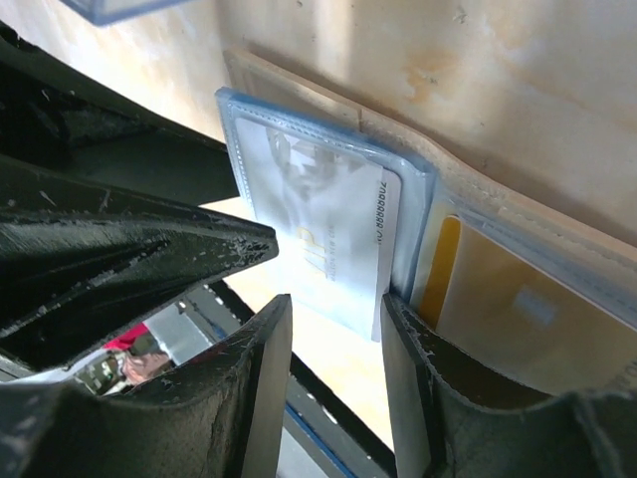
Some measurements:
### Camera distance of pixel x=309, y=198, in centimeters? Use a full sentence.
Pixel x=309, y=198 sits 13.5 centimeters from the camera.

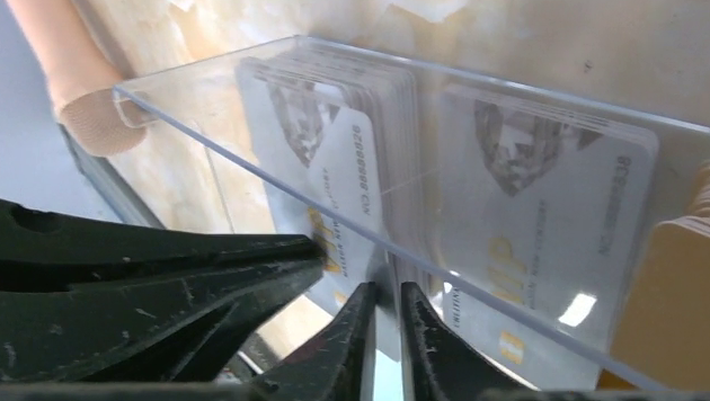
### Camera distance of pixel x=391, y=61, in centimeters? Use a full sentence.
Pixel x=391, y=61 sits 13.7 centimeters from the camera.

